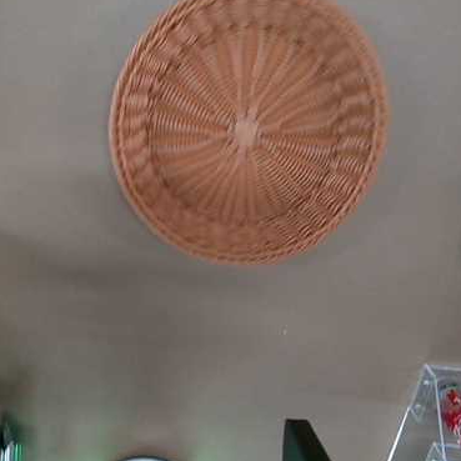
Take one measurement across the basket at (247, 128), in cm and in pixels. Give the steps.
Real span ≈ 28.9 cm
Edge pixels: (127, 59), (371, 181)
Span in pixels = √((371 − 127)² + (181 − 59)²) = 273 px
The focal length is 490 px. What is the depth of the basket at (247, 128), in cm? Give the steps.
Depth = focal length × real span ÷ span in pixels = 490 × 28.9 ÷ 273 = 51.9 cm
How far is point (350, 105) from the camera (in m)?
0.529
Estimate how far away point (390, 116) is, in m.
0.555
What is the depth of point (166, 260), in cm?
63.0
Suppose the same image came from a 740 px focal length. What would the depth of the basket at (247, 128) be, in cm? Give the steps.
Depth = focal length × real span ÷ span in pixels = 740 × 28.9 ÷ 273 = 78.3 cm
